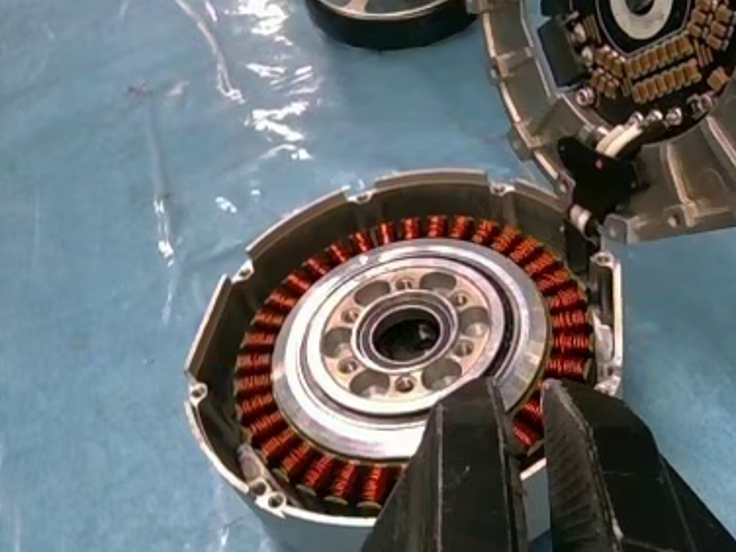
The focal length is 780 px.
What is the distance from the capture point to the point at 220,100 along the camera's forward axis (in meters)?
0.306

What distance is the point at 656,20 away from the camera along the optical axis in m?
0.138

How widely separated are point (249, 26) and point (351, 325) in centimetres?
21.5

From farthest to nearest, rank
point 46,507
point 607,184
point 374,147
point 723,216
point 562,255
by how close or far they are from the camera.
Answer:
1. point 374,147
2. point 46,507
3. point 562,255
4. point 607,184
5. point 723,216

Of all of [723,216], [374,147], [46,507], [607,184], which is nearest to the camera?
[723,216]

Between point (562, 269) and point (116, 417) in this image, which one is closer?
point (562, 269)

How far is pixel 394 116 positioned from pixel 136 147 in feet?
0.326

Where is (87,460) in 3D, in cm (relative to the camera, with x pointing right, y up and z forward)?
(-7.3, -4.9, 20.4)

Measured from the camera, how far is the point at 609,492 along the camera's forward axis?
2.76 inches

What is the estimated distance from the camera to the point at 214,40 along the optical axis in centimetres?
34.0

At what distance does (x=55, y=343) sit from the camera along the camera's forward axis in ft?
0.778

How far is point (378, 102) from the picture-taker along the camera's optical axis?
0.279 meters

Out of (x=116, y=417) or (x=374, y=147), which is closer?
(x=116, y=417)

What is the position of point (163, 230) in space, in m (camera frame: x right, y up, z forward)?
(-0.066, 0.014, 0.261)

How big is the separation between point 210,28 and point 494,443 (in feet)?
1.002

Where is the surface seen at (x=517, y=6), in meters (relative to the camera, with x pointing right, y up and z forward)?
(0.032, 0.057, 0.165)

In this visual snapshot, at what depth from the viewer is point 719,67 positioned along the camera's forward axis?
129 millimetres

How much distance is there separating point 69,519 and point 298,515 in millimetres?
87

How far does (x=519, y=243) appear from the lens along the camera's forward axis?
0.567ft

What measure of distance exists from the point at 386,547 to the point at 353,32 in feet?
0.849

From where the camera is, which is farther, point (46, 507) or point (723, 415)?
point (46, 507)

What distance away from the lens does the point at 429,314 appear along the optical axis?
0.533 feet
